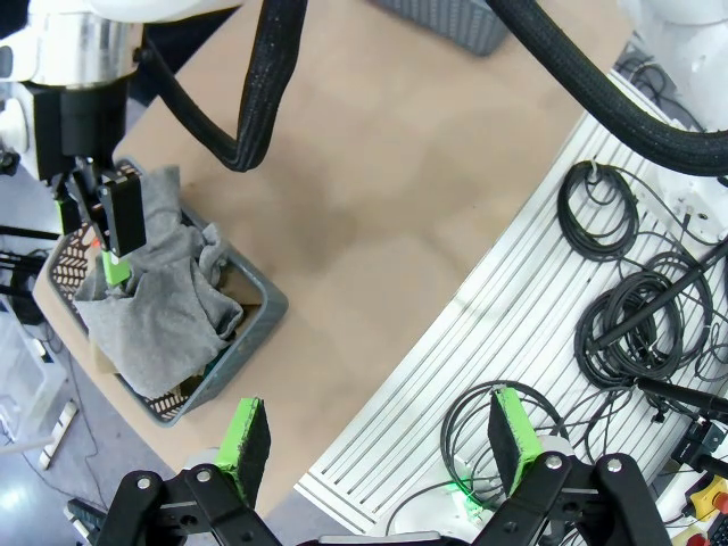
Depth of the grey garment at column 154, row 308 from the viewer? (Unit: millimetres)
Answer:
Roughly 389 mm from the viewpoint.
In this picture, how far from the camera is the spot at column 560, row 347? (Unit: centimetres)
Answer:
Its depth is about 65.5 cm.
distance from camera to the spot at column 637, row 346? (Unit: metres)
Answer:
It's 0.618 m away.
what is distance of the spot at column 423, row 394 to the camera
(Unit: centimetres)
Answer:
66.9 cm from the camera.
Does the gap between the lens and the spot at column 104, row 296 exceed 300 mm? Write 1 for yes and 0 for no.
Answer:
1
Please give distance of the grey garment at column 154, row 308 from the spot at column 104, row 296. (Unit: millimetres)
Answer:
roughly 69 mm
